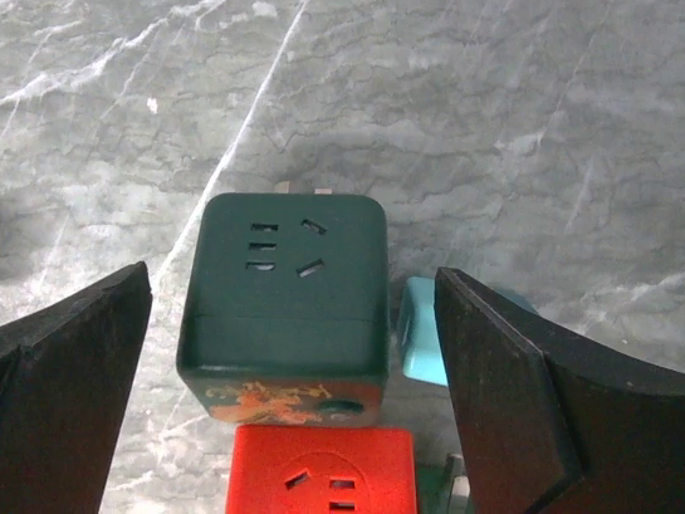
Prompt: How far should the jaws open to grab the dark green socket cube? Roughly is fine.
Response: 5 cm

Prompt: camera to the dark green socket cube distance pls
Roughly is fine.
Response: 14 cm

